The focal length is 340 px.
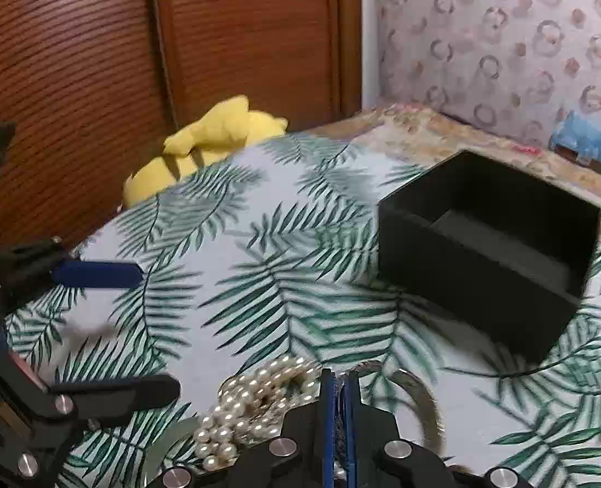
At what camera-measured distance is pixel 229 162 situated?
41.5 centimetres

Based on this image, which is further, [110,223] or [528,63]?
[528,63]

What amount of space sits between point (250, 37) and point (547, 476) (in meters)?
1.19

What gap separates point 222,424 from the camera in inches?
5.37

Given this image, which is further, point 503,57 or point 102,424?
point 503,57

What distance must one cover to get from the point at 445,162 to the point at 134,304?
26.0 cm

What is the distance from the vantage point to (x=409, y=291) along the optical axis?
21.2 cm

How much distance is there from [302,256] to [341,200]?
84mm

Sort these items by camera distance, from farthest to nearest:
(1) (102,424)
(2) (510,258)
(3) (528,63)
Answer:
(3) (528,63) → (2) (510,258) → (1) (102,424)

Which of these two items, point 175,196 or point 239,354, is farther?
point 175,196

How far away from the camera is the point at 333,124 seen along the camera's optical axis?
121.1 centimetres

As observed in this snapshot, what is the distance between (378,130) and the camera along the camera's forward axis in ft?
3.82

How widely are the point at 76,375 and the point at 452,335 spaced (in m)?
0.26

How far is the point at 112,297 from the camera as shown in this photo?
24.9cm

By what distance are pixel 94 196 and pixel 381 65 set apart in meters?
2.02

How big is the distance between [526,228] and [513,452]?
0.604 ft

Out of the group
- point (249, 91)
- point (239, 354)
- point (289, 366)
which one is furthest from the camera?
point (249, 91)

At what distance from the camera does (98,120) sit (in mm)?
750

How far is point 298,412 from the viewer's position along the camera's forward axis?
0.300 ft

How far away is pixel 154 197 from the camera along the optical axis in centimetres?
37.2

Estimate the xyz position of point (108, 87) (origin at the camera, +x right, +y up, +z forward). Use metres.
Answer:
(-0.518, 0.436, 0.732)

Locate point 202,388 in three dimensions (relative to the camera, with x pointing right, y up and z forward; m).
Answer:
(-0.058, -0.080, 0.176)

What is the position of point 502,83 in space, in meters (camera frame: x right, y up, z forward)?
(1.127, 1.000, 1.568)
